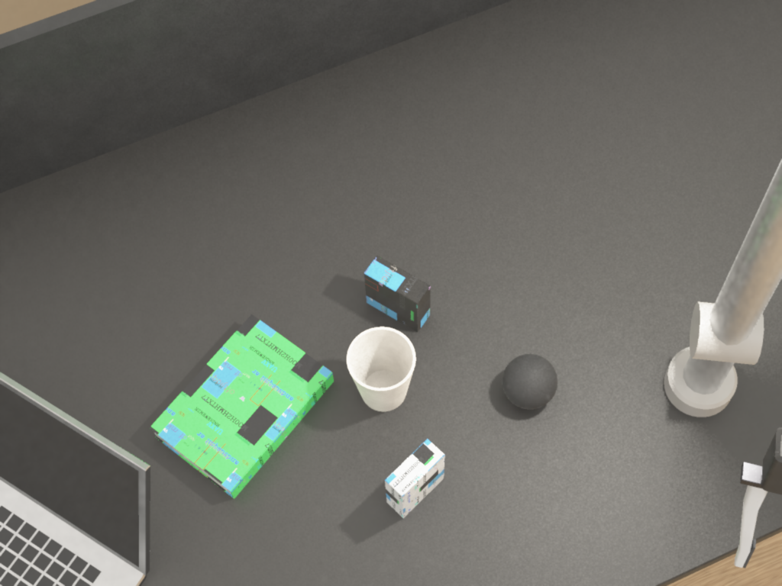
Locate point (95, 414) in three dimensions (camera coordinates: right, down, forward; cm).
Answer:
(-36.2, 15.0, 153.7)

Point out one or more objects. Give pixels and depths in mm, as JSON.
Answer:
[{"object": "cup", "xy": [382, 367], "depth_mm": 1543}]

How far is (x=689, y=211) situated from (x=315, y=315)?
1.668 ft

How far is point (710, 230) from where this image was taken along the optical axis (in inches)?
64.07

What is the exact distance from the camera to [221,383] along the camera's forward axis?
1519 mm

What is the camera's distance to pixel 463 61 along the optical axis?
1754 millimetres

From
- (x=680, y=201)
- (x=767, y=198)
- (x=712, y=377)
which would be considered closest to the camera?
(x=767, y=198)

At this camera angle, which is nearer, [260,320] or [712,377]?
[712,377]

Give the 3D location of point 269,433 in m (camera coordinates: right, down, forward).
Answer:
(-0.144, 0.168, 1.489)

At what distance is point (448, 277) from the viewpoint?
5.273 ft

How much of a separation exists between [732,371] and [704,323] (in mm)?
170

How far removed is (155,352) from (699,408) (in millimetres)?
670

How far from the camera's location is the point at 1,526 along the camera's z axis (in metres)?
1.465

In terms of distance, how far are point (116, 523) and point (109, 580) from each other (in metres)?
0.087

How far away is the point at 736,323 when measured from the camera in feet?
4.310

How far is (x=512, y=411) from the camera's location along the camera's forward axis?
5.005 ft

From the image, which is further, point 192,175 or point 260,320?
point 192,175

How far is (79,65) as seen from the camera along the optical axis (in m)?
1.531
